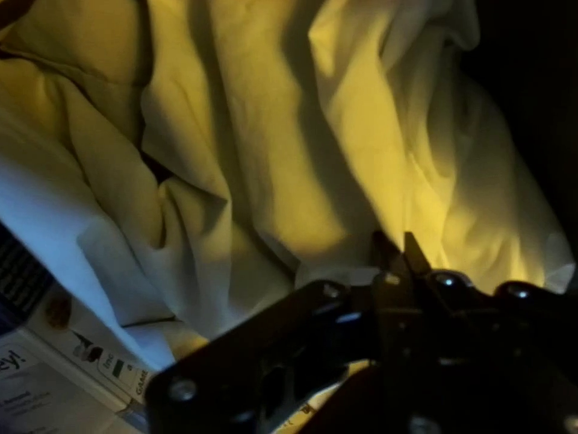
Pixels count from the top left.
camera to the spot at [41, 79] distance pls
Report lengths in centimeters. Approximately 21.6 centimeters.
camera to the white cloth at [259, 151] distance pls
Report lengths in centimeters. Approximately 17.0 centimeters.
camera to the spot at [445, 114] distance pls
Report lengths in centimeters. Approximately 16.7 centimeters.
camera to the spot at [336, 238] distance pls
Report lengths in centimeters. Approximately 16.7 centimeters.
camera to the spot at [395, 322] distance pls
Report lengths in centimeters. Approximately 9.9 centimeters.
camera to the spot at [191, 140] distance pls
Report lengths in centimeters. Approximately 17.2 centimeters.
